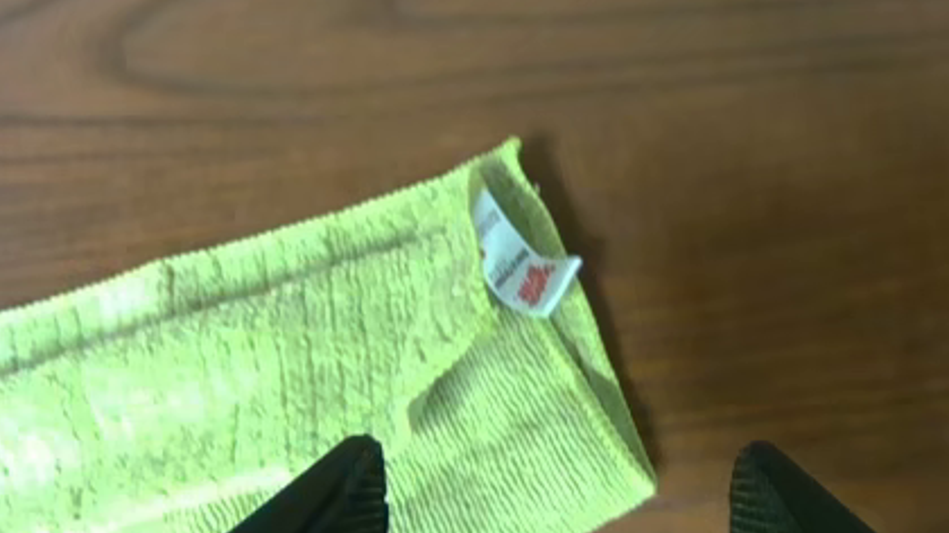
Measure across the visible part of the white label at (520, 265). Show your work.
True span ~ 2.8 cm
Endpoints: (478, 234), (562, 296)
Span in pixels = sqrt((562 - 478)**2 + (296 - 234)**2) = 104 px
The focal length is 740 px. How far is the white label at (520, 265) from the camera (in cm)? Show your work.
Distance from the camera = focal length * true span / span in pixels = 740 * 2.8 / 104 = 19.9 cm
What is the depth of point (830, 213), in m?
0.22
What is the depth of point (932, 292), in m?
0.21
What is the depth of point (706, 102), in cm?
23.8
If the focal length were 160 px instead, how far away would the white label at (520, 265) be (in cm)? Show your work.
Distance from the camera = focal length * true span / span in pixels = 160 * 2.8 / 104 = 4.3 cm
